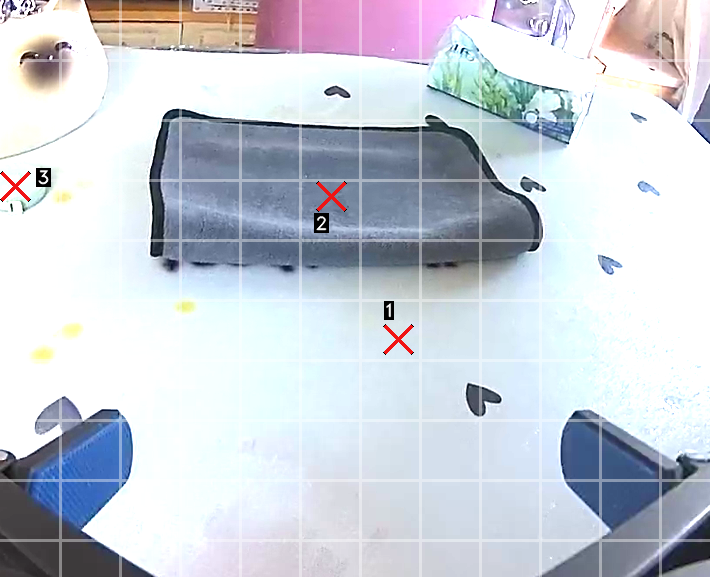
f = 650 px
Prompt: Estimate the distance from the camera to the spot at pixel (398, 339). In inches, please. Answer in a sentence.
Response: In this image, the depth of the spot at pixel (398, 339) is roughly 16.5 in.

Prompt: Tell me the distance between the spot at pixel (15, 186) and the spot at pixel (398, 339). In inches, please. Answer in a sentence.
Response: The distance from the spot at pixel (15, 186) to the spot at pixel (398, 339) is 11.8 in.

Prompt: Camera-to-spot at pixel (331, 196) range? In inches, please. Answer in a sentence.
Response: From where the picture was taken, the spot at pixel (331, 196) is about 19.6 in away.

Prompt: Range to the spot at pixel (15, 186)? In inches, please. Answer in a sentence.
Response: By my estimate, the spot at pixel (15, 186) is 17.1 in from the camera.

